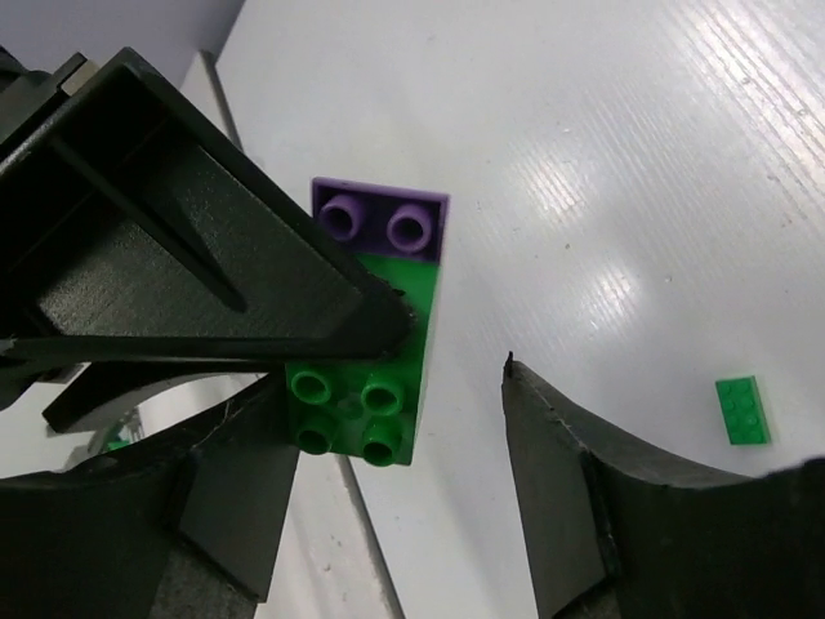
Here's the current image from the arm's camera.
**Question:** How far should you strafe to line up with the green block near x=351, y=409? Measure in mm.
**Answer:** 11 millimeters left.

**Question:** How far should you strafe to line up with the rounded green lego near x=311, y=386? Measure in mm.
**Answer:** 20 millimeters left.

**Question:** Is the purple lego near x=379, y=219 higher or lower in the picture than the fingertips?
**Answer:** The purple lego near x=379, y=219 is higher in the picture.

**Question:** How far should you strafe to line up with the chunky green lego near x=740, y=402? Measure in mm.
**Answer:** 158 millimeters right.

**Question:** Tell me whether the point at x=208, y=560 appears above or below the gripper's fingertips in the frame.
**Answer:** In the frame, the point at x=208, y=560 is below the gripper's fingertips.

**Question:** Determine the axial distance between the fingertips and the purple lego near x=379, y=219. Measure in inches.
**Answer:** It's 0.2 inches.

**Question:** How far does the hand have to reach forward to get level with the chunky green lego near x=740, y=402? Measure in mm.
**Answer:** 39 millimeters along the approach axis.

